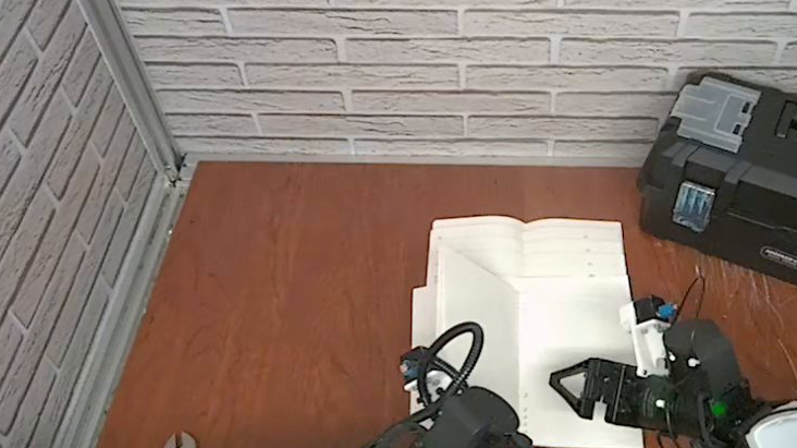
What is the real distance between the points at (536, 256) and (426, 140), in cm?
28.2
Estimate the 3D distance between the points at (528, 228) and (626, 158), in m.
0.227
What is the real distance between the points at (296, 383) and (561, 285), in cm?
36.6
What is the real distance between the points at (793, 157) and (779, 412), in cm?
41.7
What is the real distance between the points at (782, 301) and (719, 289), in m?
0.085
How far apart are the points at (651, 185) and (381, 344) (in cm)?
41.2
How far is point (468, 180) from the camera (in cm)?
121.2
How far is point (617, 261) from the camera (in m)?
1.105
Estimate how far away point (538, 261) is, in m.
1.099
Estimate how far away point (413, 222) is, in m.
1.161
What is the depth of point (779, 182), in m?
0.980
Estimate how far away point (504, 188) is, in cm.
120.8
